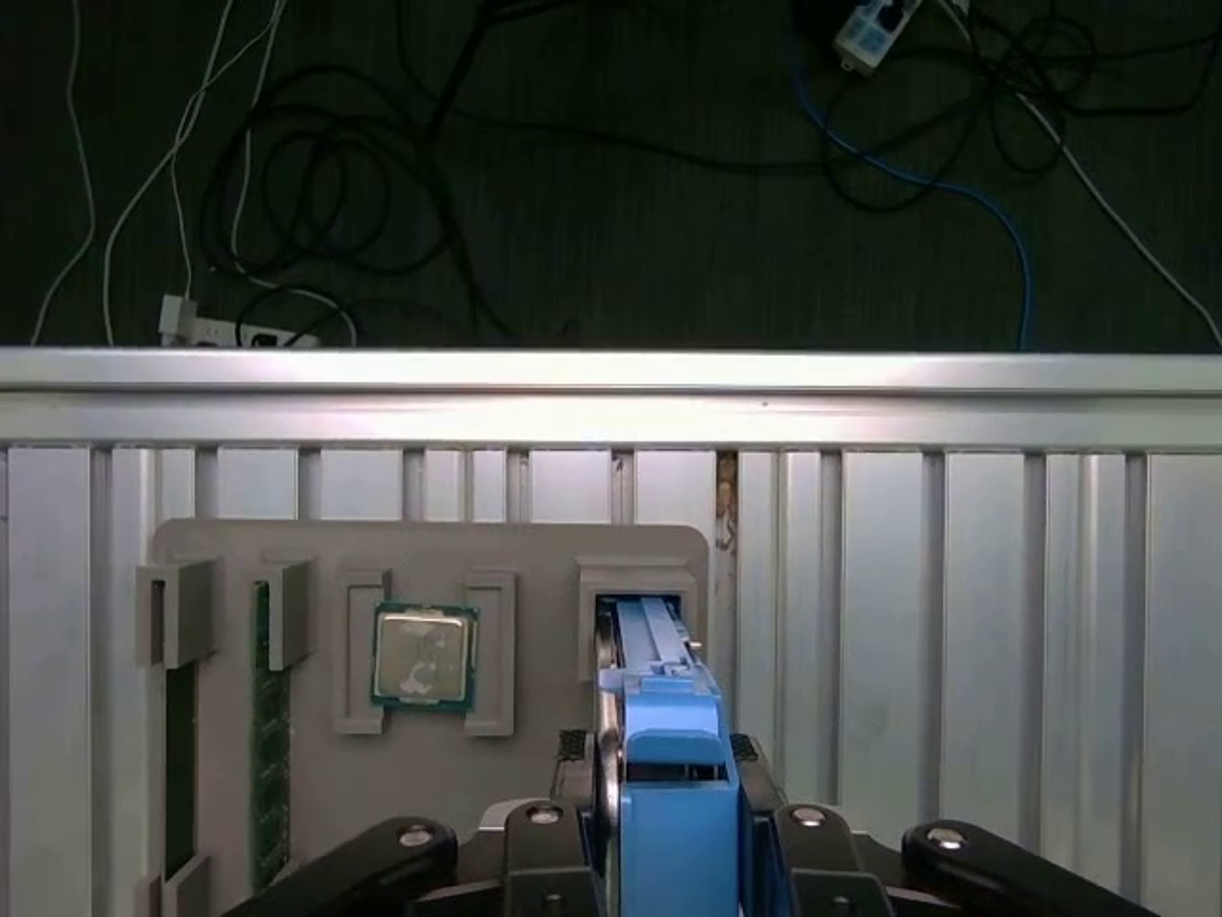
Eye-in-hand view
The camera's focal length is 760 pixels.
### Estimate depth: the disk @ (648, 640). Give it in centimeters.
Estimated at 19.1 centimeters.

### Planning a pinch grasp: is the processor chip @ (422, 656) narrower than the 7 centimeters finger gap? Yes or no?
yes

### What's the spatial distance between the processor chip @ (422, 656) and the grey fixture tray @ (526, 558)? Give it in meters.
I'd say 0.050 meters.

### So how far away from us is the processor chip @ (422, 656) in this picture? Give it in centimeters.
It's roughly 26.8 centimeters from the lens.

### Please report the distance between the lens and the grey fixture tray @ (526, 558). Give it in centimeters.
Roughly 27.9 centimeters.

